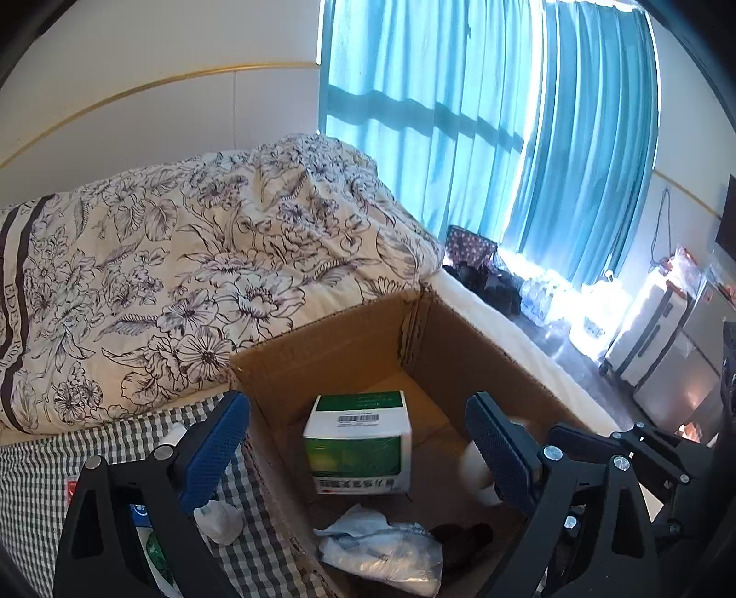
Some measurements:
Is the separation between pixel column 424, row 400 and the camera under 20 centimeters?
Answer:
No.
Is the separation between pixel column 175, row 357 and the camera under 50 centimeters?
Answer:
Yes.
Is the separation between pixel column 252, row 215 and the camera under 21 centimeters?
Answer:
No.
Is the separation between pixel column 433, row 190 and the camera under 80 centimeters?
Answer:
No.
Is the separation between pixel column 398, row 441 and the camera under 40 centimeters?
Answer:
Yes.
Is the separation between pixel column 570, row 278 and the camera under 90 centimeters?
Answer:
No.
